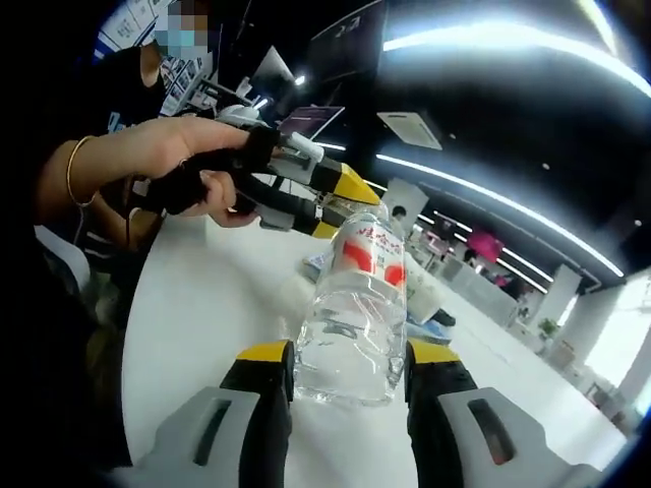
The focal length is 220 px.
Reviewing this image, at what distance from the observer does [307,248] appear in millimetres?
408

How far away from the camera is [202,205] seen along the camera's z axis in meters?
0.132

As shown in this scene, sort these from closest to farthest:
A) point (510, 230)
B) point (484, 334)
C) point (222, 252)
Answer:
point (222, 252), point (484, 334), point (510, 230)

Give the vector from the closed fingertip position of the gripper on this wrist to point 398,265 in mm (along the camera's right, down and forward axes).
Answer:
(24, -45, 12)

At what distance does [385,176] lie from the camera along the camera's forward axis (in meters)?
4.893

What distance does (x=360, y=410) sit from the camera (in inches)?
4.63

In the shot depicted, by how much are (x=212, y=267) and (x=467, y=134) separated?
371.5 cm

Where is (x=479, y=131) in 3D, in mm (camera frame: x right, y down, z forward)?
(2007, -1757, 2388)

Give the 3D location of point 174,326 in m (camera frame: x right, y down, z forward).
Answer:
(-0.106, 0.048, 0.096)

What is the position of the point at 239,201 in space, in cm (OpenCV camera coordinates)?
(-9.3, -4.2, 17.2)

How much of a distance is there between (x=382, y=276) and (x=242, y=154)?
0.141 metres

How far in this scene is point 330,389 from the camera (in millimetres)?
86

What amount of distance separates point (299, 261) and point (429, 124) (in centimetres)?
367.5

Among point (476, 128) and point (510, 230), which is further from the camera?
point (510, 230)

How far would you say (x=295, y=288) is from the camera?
239 millimetres

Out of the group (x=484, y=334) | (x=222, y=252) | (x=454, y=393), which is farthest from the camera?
(x=484, y=334)

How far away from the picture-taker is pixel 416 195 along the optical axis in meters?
4.673

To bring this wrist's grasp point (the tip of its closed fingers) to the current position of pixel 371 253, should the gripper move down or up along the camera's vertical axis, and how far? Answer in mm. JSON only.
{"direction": "up", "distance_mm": 53}

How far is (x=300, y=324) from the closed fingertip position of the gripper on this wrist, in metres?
0.075

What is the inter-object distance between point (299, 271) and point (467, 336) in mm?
399

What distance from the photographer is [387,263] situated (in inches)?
5.26

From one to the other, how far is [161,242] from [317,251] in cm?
29.7

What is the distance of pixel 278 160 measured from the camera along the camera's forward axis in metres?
0.162

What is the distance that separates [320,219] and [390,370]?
14.4cm

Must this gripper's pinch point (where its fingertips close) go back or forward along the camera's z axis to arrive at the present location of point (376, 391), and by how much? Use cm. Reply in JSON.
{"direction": "back", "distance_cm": 4.3}

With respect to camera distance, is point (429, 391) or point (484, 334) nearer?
point (429, 391)

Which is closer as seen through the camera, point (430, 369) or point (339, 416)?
point (430, 369)
